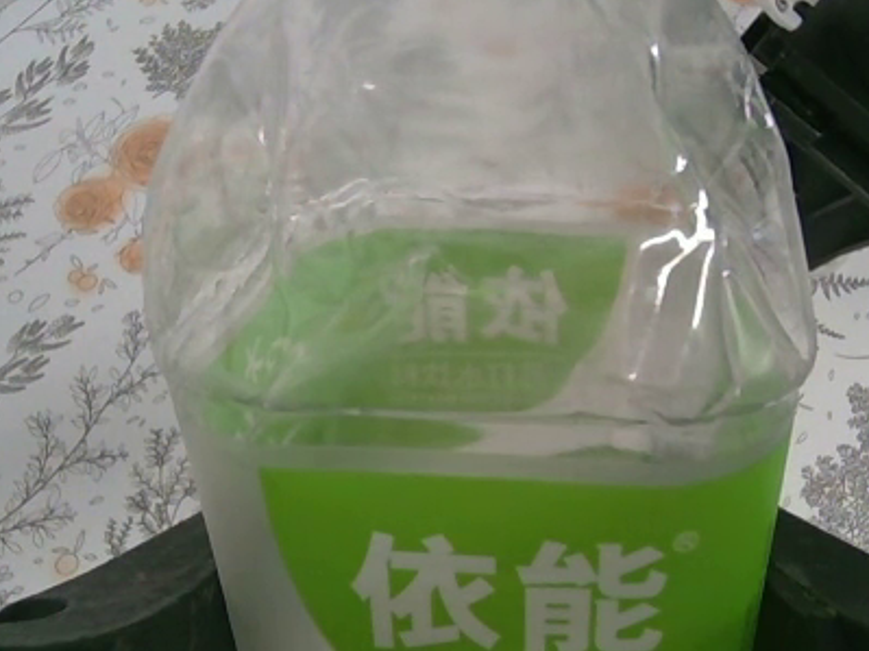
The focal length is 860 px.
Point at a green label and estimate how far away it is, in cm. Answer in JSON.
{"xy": [556, 630], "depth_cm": 7.2}
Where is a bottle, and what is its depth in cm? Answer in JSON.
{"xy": [469, 493], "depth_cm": 6.9}
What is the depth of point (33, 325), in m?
0.392
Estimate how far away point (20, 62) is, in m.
0.444
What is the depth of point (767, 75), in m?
0.333
